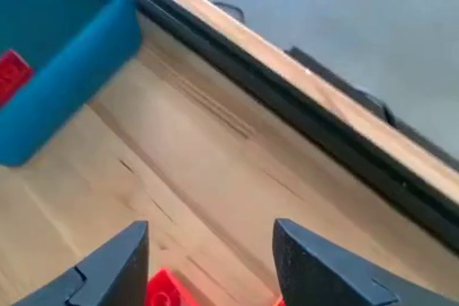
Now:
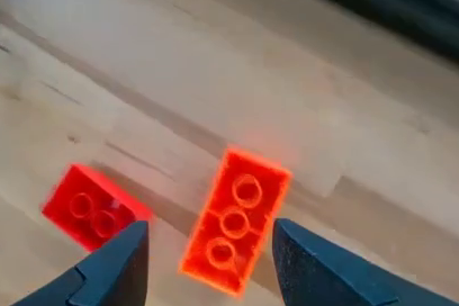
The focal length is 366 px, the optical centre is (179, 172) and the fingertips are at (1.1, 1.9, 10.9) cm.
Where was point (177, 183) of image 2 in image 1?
[237, 305]
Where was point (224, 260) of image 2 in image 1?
out of view
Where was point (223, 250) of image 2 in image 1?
out of view
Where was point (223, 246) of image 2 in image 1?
out of view
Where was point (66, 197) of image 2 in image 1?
[151, 293]
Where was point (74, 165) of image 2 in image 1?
[163, 269]
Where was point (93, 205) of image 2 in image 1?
[170, 305]
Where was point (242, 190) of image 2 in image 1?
out of view
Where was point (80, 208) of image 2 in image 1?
[159, 305]
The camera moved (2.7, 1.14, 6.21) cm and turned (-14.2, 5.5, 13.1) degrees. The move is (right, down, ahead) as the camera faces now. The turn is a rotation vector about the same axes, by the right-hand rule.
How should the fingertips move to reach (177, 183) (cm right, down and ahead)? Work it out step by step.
Match in image 1: (237, 305)
Lens distortion: small
With the camera's turn undone = (237, 305) rotated by (14.2, -5.5, -13.1) degrees = (216, 197)
Parallax in x = 216 - 177 = 39 px
Pixels from centre = 216 - 179 = 37 px
Depth = (focal length * move right - pixels from centre * move ahead) / parallax = (366 * 2.7 - 37 * 6.21) / 39 = (988.2 - 229.77) / 39 = 758.43 / 39 = 19.4 cm
Right of the camera = (x - centre x) * depth / focal length = (177 - 179) * 19.4 / 366 = -0.1 cm
Down from the camera = (y - centre y) * depth / focal length = (183 - 172) * 19.4 / 366 = 0.6 cm
Offset = (right, down, depth) - fingertips = (-0.1, 0.6, 19.4) - (1.1, 1.9, 10.9) = (-1.2, -1.3, 8.5) cm
Between the fingers? no
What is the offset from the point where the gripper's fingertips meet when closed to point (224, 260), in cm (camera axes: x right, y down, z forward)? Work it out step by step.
Match in image 1: out of view, so can't triangulate
Depth by eye ≈ 17.3 cm
Right of the camera = (x - centre x) * depth / focal length = (224 - 179) * 17.3 / 366 = 2.1 cm
Down from the camera = (y - centre y) * depth / focal length = (260 - 172) * 17.3 / 366 = 4.2 cm
Offset = (right, down, depth) - fingertips = (2.1, 4.2, 17.3) - (1.1, 1.9, 10.9) = (1.0, 2.3, 6.4) cm
Between the fingers? no
